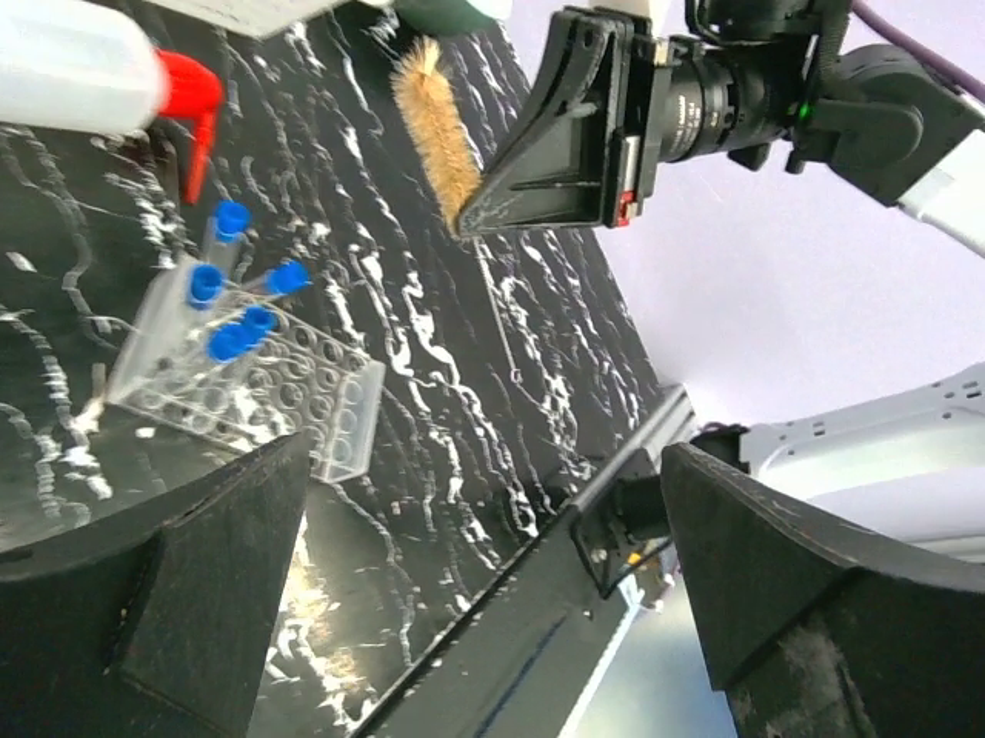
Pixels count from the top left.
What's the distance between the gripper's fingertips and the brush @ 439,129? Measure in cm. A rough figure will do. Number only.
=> 19
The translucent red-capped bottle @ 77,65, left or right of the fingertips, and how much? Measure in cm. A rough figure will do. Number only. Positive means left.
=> 19
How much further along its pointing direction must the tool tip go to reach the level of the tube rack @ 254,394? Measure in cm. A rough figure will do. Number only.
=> 13
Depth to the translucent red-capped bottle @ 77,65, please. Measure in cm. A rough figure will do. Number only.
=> 27
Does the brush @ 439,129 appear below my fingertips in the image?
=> no
